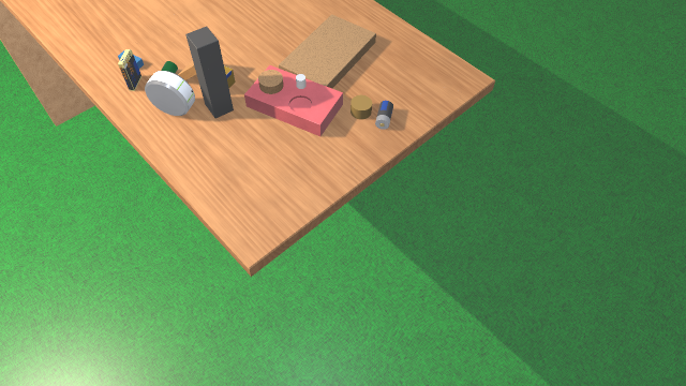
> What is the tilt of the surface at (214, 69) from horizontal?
90 deg.
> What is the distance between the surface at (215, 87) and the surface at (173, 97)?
8.0 centimetres.
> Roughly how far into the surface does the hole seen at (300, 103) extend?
0.4 centimetres.
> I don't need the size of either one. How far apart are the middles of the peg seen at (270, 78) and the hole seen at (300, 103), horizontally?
7.3 centimetres.
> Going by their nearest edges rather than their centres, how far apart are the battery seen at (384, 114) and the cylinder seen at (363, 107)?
1.3 centimetres.
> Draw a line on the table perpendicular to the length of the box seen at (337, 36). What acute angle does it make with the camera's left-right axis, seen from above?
31 deg.
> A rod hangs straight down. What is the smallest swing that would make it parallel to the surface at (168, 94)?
1 deg.
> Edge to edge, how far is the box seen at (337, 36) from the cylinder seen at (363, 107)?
5.8 centimetres.
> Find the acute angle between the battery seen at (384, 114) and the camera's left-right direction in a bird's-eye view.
77 deg.
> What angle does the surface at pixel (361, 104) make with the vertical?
88 deg.
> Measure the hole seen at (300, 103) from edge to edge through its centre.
4.2 centimetres.
